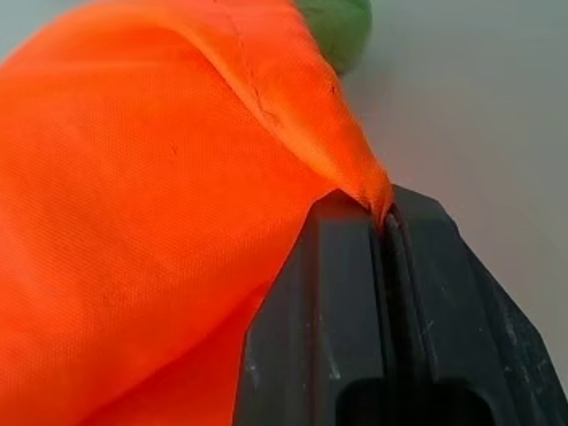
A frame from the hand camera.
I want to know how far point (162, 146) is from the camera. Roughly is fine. 0.12 meters
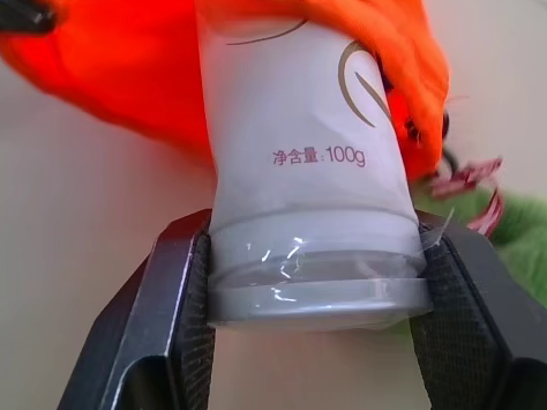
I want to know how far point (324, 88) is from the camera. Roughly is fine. 0.09 meters
